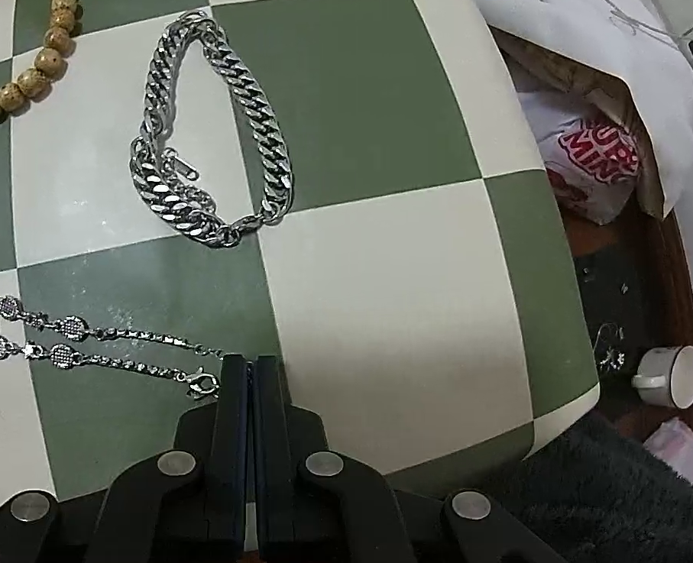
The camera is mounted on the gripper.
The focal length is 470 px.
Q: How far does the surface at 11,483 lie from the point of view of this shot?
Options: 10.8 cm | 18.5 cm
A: 10.8 cm
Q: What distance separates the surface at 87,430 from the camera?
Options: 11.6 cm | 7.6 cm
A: 11.6 cm
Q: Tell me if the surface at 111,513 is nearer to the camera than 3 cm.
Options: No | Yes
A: No
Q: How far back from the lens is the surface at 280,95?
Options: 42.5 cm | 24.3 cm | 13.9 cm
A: 13.9 cm
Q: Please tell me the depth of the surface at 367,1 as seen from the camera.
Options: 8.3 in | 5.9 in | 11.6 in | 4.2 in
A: 5.9 in
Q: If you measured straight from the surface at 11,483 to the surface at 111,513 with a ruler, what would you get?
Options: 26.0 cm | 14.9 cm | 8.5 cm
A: 8.5 cm
